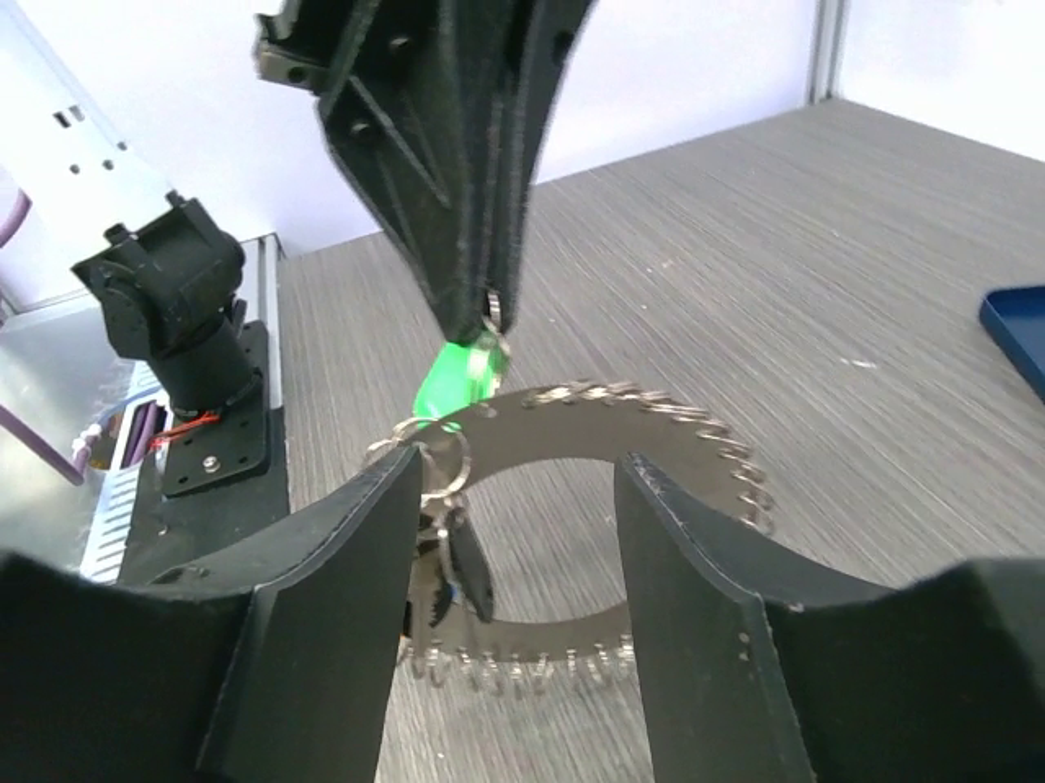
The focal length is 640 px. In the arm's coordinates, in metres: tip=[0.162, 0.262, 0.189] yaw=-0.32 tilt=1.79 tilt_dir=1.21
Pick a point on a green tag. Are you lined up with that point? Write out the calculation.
Green tag: pixel (466, 376)
Going straight down, the gripper lands at: (581, 780)
Offset right in the picture ~ -0.014 m
Offset up in the picture ~ 0.041 m
Picture right, in the arm's axes = (cos(yaw), sin(yaw)) = (cos(-0.32), sin(-0.32)) = (0.949, -0.315)
Picture up, in the arm's axes = (-sin(yaw), cos(yaw)) = (0.315, 0.949)
Move = offset right * picture right + offset up * picture up = -0.014 * (0.949, -0.315) + 0.041 * (0.315, 0.949) = (0.000, 0.043) m
New position = tip + move = (0.162, 0.262) + (0.000, 0.043) = (0.162, 0.305) m
Distance to move = sqrt(0.000**2 + 0.043**2) = 0.043 m
Lined up (within 0.02 m)? 0.043 >= 0.02, so no
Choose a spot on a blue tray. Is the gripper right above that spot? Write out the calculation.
Blue tray: pixel (1009, 310)
Going straight down, the gripper lands at: (581, 780)
Offset right in the picture ~ 0.308 m
Offset up in the picture ~ 0.261 m
Picture right, in the arm's axes = (cos(yaw), sin(yaw)) = (cos(-0.32), sin(-0.32)) = (0.949, -0.315)
Picture up, in the arm's axes = (-sin(yaw), cos(yaw)) = (0.315, 0.949)
Move = offset right * picture right + offset up * picture up = 0.308 * (0.949, -0.315) + 0.261 * (0.315, 0.949) = (0.375, 0.151) m
New position = tip + move = (0.162, 0.262) + (0.375, 0.151) = (0.537, 0.413) m
Distance to move = sqrt(0.375**2 + 0.151**2) = 0.404 m
Lined up (within 0.02 m)? 0.404 >= 0.02, so no
